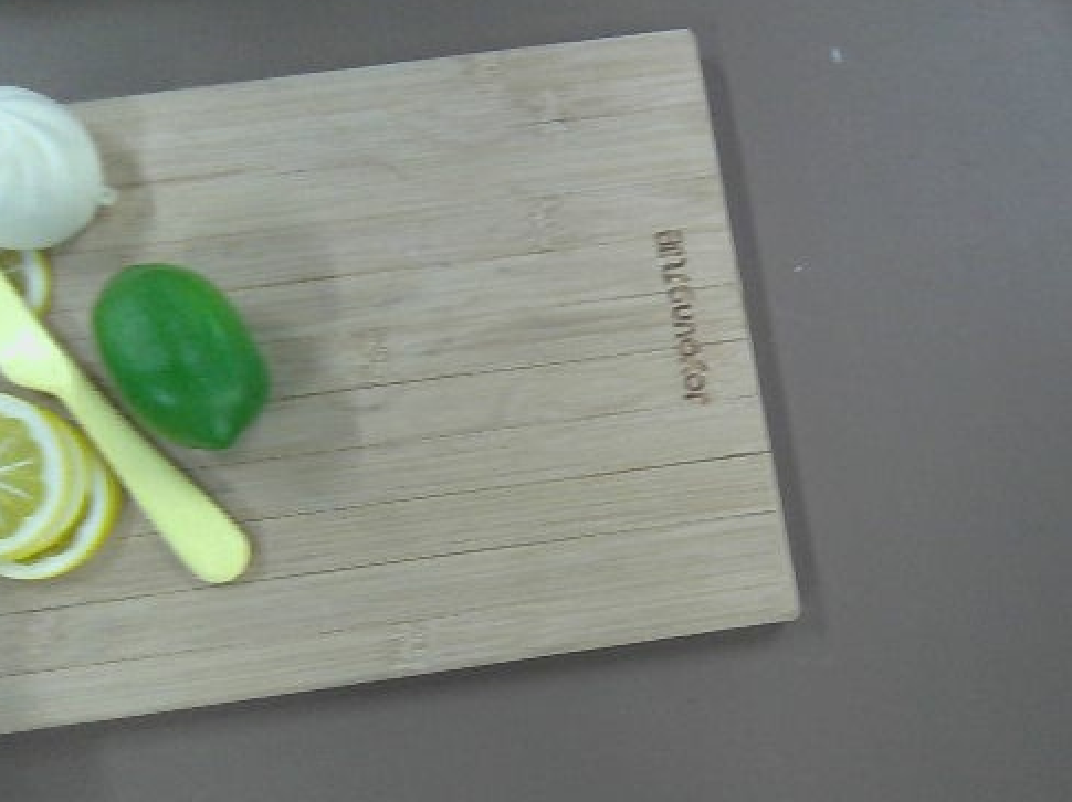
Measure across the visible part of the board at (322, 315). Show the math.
Real span ~ 23.6 cm
Endpoints: (289, 78), (373, 680)
Apparent span = sqrt((373 - 289)**2 + (680 - 78)**2) = 608 px
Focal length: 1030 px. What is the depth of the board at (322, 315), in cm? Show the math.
Depth = focal length * real span / apparent span = 1030 * 23.6 / 608 = 40.0 cm
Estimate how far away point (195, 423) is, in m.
0.353
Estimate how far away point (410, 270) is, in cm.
39.5
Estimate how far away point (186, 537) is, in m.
0.372
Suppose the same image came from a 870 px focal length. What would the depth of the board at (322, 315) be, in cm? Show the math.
Depth = focal length * real span / apparent span = 870 * 23.6 / 608 = 33.8 cm
